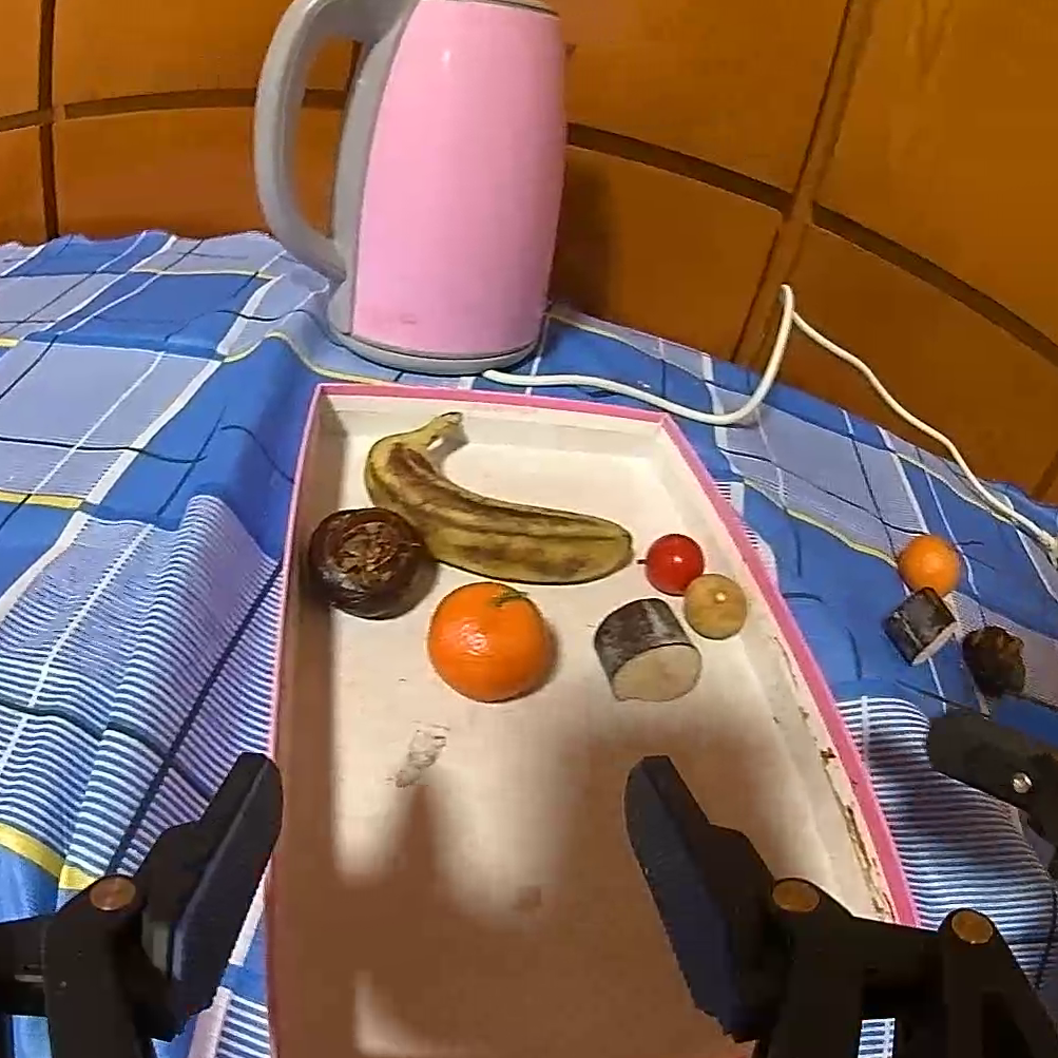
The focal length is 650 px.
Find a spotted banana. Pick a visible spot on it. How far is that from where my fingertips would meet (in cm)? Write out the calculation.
Where the fingertips would meet: at (450, 760), depth ~ 13.1 cm
Spotted banana: at (488, 522), depth ~ 24.5 cm
Ahead = object depth - fingertip depth = 24.5 - 13.1 = 11.4 cm
Right of the fingertips ~ 1.4 cm
Down from the fingertips ~ -6.1 cm
Total distance = sqrt(ahead**2 + right**2 + down**2) = sqrt(11.4**2 + 1.4**2 + (-6.1)**2) = 13.0 cm
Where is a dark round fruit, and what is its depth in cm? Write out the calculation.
Pixel: (370, 561)
Edges: (370, 508), (370, 619)
Apparent size = 619 - 508 = 111 px
True size ~ 4.2 cm
Distance from the camera = focal length * true size / apparent size = 650 * 4.2 / 111 = 24.6 cm
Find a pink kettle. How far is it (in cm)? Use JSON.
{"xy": [446, 185], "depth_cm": 29.9}
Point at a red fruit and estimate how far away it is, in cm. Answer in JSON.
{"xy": [673, 561], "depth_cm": 25.7}
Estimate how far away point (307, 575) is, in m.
0.239
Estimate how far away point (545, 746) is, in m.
0.209
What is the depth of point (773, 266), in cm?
44.6
